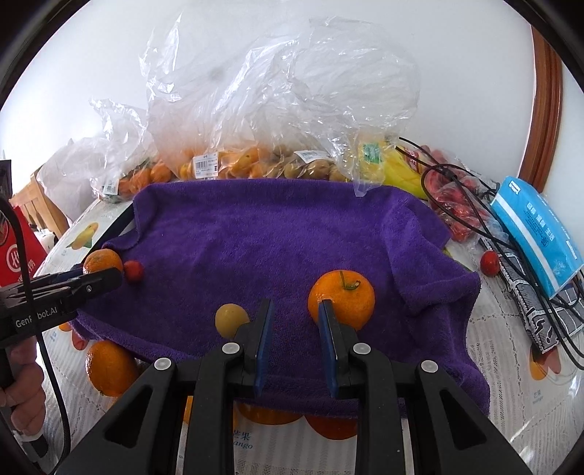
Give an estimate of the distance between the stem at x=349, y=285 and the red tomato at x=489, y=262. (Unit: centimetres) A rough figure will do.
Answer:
18 cm
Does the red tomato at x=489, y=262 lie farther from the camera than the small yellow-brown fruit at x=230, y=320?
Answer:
yes
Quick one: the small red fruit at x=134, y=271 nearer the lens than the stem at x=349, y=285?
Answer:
no
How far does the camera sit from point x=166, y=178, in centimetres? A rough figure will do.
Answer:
34 cm
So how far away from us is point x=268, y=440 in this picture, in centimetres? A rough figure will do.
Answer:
10 cm
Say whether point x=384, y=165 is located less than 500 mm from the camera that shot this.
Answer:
yes
